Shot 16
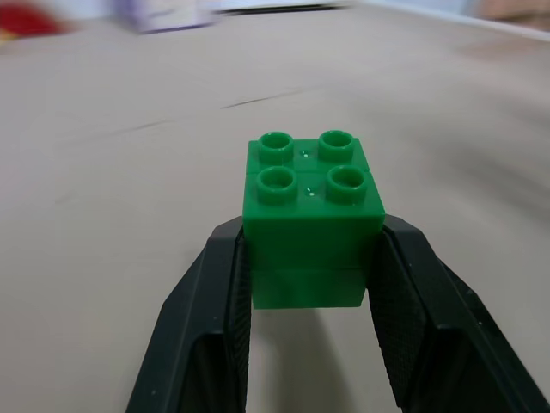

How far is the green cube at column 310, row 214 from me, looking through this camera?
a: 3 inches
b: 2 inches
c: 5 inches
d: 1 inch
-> a
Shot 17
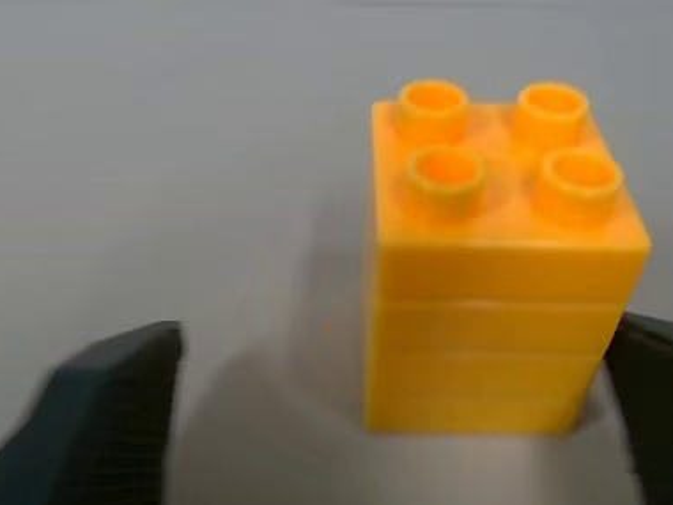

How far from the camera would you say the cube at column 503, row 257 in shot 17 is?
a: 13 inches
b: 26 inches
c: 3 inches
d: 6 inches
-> c
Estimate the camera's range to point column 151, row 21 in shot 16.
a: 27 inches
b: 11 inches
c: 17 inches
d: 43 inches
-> c
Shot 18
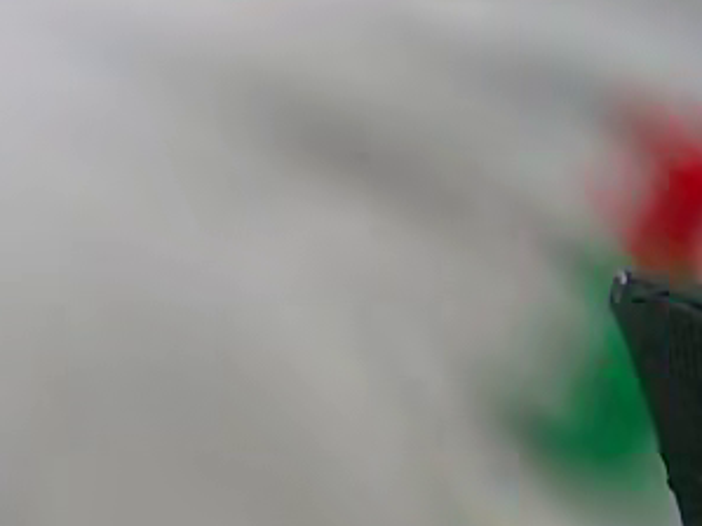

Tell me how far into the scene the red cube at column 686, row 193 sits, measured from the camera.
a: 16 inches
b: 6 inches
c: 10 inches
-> c
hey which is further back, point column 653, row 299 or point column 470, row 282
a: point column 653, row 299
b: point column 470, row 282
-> b
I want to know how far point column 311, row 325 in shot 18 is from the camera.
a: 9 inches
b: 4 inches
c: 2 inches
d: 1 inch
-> a
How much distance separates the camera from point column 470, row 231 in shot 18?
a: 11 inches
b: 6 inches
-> a
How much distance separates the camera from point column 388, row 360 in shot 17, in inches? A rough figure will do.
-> 4 inches.
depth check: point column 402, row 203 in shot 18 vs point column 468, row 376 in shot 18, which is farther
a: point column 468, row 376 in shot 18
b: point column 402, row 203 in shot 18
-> b
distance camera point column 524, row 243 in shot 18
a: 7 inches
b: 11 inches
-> b
